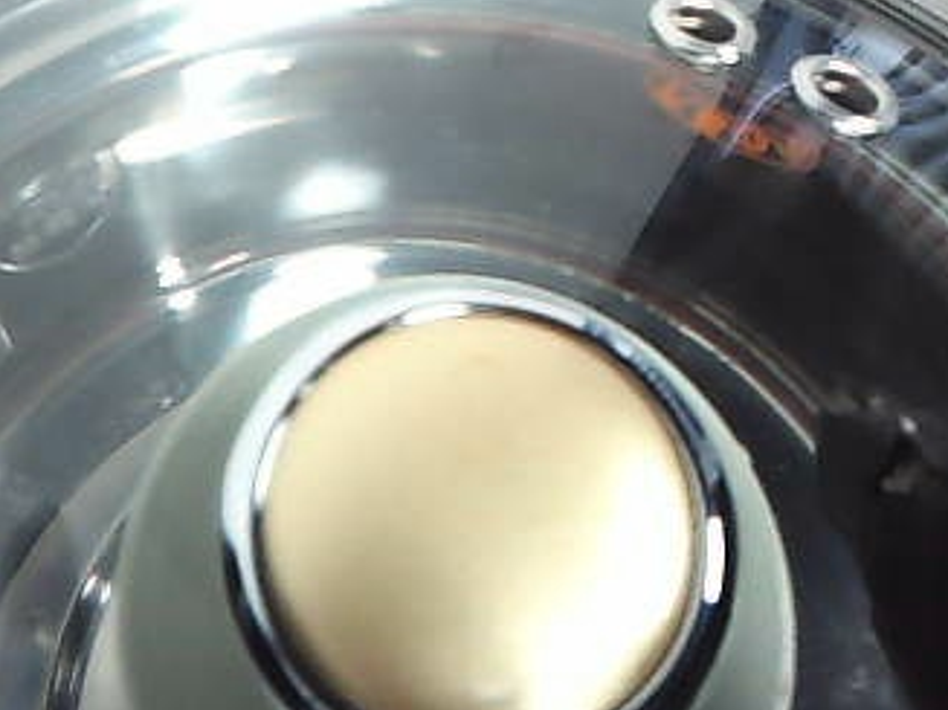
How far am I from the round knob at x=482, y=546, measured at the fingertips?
The gap is 20 millimetres.

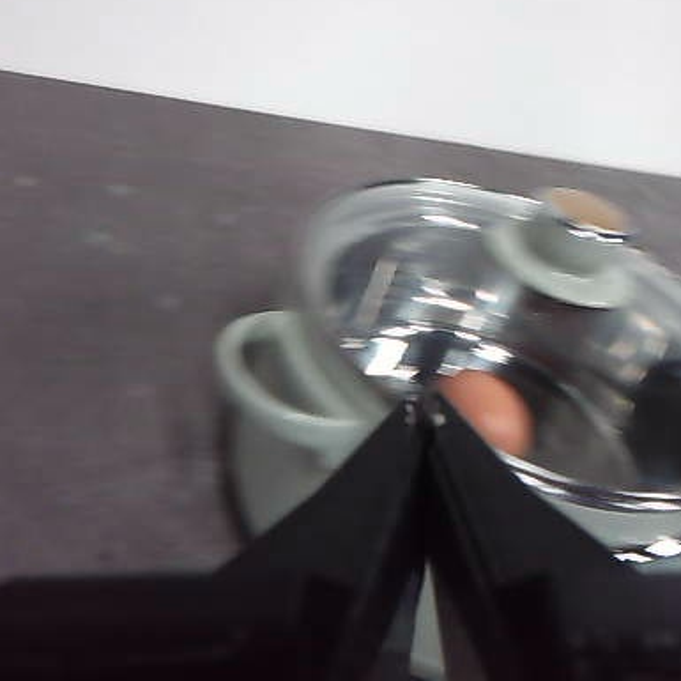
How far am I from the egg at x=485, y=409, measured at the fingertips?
The gap is 292 millimetres.

